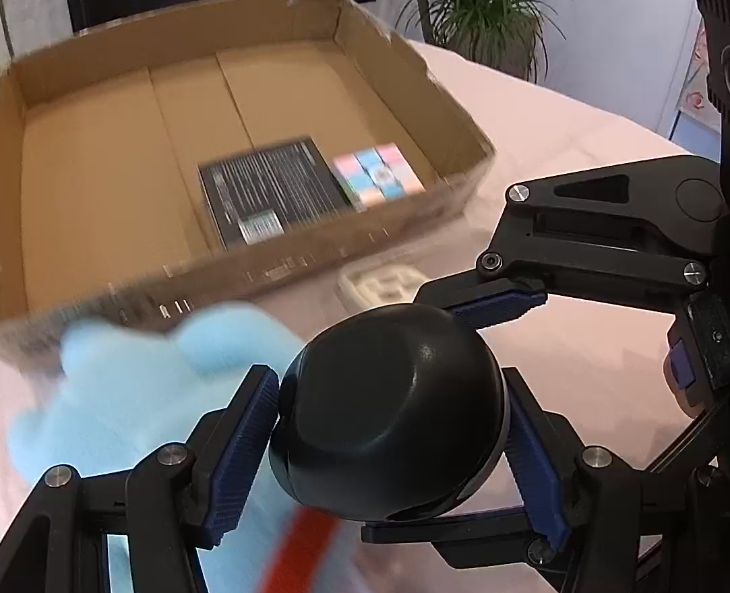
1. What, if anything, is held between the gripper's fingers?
The gripper is holding a rounded, glossy black object.
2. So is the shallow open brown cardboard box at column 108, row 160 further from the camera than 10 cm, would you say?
yes
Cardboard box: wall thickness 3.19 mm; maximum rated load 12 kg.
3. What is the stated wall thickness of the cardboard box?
3.19 mm
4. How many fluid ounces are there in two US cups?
There are 16 US fluid ounces in two US cups.
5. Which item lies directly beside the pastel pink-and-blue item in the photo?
A flat black printed package lies directly beside the pastel pink-and-blue item.
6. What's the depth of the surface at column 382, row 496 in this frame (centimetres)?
10.5
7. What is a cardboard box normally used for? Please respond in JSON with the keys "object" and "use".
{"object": "cardboard box", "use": "storing or transporting items"}
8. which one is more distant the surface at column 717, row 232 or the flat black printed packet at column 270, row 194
flat black printed packet at column 270, row 194
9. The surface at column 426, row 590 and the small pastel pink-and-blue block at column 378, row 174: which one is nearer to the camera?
surface at column 426, row 590
